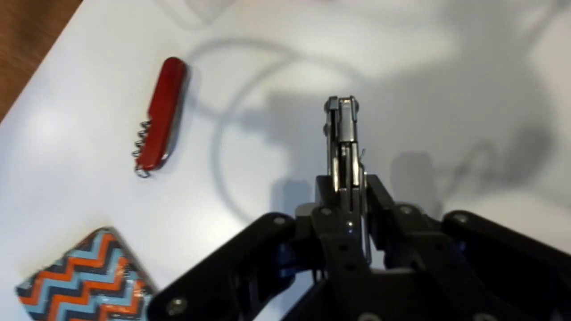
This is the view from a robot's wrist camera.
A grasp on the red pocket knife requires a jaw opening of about 1.0 inches.
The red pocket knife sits 10.0 inches from the camera.
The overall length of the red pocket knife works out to 3.9 inches.
